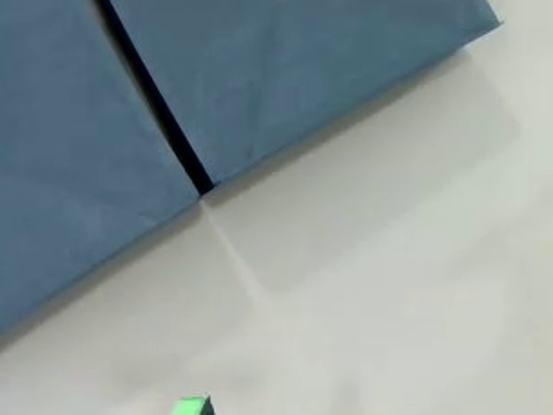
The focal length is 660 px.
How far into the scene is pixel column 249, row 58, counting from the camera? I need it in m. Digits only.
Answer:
0.371
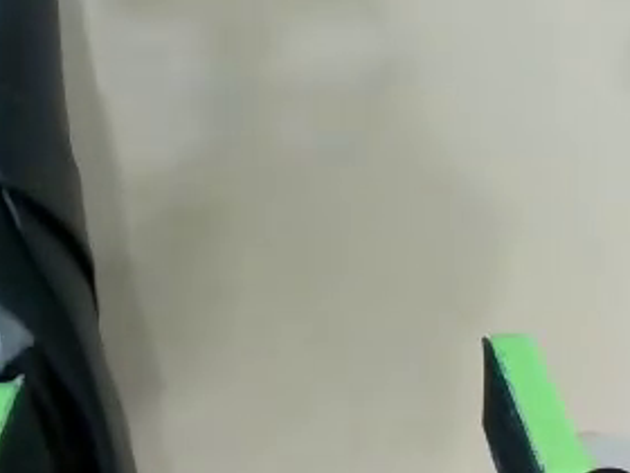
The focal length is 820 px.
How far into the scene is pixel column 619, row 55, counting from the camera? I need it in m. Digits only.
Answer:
0.253
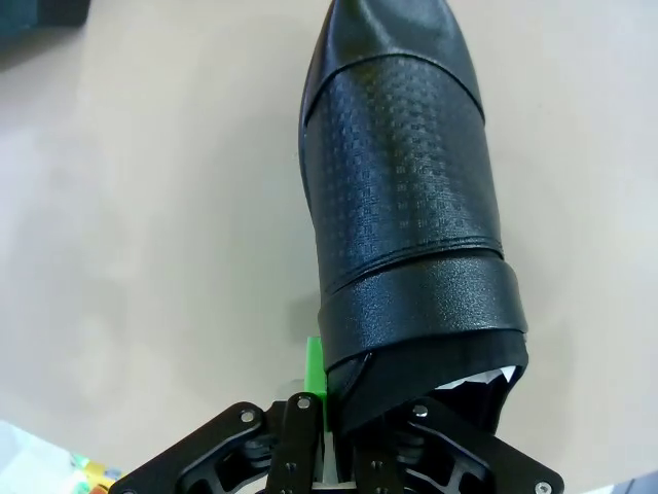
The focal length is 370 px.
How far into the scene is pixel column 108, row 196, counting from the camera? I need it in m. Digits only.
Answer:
0.243
